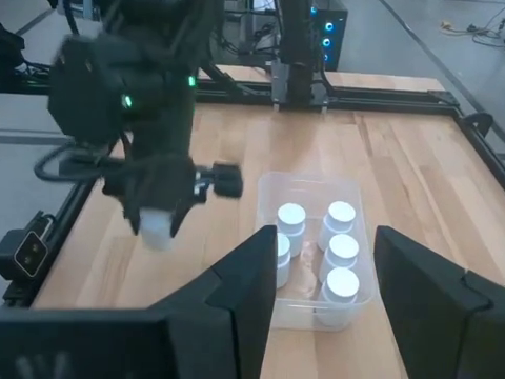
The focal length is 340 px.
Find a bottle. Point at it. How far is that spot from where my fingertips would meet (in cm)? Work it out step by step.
Where the fingertips would meet: pixel (326, 244), depth ≈ 10.9 cm
Bottle: pixel (339, 219), depth ≈ 43.9 cm
Forward = object depth - fingertip depth = 43.9 - 10.9 = 33.0 cm
Right of the fingertips ≈ 4.9 cm
Down from the fingertips ≈ 2.4 cm
Straight-line distance = sqrt(forward^2 + right^2 + down^2) = sqrt(33.0^2 + 4.9^2 + 2.4^2) = 33.4 cm
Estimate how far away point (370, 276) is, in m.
0.449
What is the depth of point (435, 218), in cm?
55.8
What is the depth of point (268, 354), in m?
0.381
